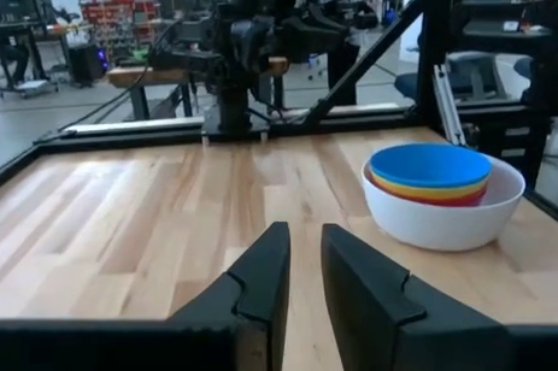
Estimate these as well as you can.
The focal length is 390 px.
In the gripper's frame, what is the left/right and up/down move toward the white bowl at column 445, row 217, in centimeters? Right by 15.0 centimeters, then down by 10.1 centimeters
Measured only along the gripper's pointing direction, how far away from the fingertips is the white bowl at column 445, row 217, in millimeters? Around 234 millimeters
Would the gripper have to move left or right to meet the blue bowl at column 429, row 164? Right
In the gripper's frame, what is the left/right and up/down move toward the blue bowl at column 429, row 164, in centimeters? Right by 17.5 centimeters, then down by 8.5 centimeters
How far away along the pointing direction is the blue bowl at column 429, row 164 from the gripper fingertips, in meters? Around 0.348 meters
